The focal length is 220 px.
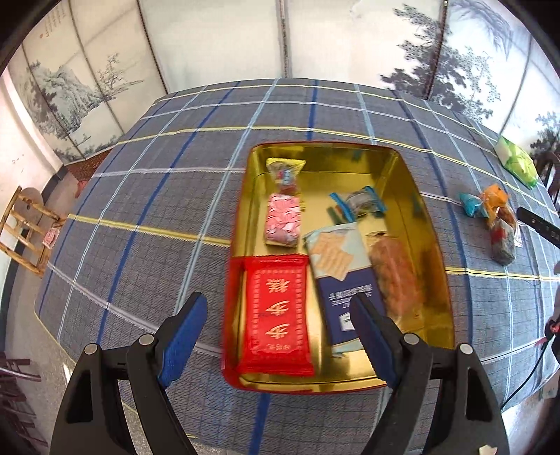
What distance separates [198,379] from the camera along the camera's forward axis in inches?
6.07

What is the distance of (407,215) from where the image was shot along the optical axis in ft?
0.680

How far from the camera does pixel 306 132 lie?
31.5cm

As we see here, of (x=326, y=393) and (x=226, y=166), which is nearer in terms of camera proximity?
(x=326, y=393)

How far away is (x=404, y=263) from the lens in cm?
17.2

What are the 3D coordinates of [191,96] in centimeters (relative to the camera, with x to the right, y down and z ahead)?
(-23.8, -38.6, 46.1)

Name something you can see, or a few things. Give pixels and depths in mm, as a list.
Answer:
- red packet (277,311): 171 mm
- gold tin (417,233): 187 mm

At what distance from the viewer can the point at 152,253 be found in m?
0.224

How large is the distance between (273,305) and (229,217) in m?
0.116

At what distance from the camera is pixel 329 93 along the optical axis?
39.9 cm

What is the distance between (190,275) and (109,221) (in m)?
0.189

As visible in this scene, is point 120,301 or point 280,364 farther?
point 120,301

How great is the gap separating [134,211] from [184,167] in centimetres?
10.2

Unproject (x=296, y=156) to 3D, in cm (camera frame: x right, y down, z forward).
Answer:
(2.2, -9.6, 24.2)

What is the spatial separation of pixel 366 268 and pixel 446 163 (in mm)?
276

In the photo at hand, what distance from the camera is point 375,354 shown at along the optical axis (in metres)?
0.073

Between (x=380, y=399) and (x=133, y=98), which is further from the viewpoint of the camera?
(x=133, y=98)

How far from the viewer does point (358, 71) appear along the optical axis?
50.8cm
